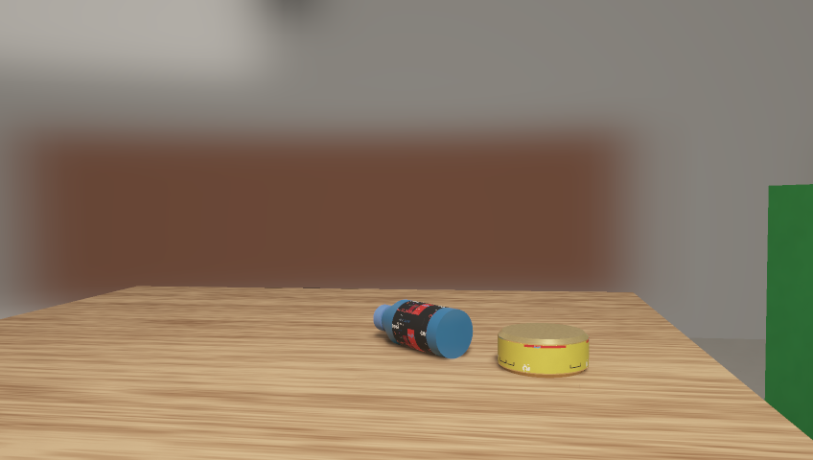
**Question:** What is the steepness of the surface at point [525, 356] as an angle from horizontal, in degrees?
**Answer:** 90°

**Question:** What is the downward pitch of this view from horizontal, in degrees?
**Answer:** 3°

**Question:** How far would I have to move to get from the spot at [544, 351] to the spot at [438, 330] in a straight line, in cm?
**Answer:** 11.1 cm

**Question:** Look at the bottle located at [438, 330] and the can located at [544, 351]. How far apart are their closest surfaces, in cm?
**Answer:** 3.7 cm

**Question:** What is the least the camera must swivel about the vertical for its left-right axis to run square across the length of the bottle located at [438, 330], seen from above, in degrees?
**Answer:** 38°

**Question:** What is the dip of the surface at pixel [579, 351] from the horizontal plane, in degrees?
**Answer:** 90°

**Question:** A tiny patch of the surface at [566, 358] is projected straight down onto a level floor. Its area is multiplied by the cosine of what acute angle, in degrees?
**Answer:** 90°

